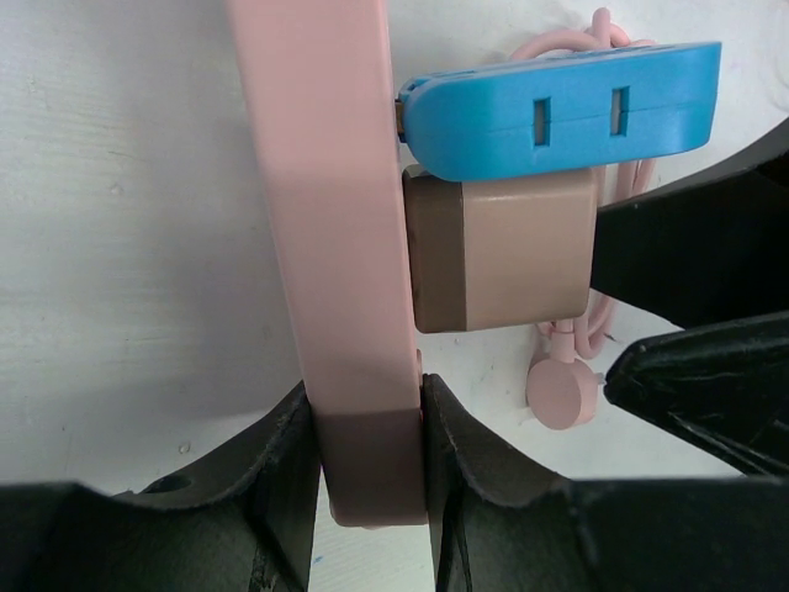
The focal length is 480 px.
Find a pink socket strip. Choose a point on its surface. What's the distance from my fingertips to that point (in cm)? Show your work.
Where the fingertips would meet: pixel (375, 379), depth ≈ 14.8 cm
Pink socket strip: pixel (313, 56), depth ≈ 8.2 cm
Ahead = object depth - fingertip depth = 8.2 - 14.8 = -6.6 cm
Right of the fingertips ≈ -0.7 cm
Down from the fingertips ≈ -6.6 cm
Distance = √(ahead² + right² + down²) = √((-6.6)² + (-0.7)² + (-6.6)²) = 9.4 cm
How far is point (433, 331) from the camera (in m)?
0.115
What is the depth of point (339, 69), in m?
0.084
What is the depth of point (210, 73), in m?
0.146
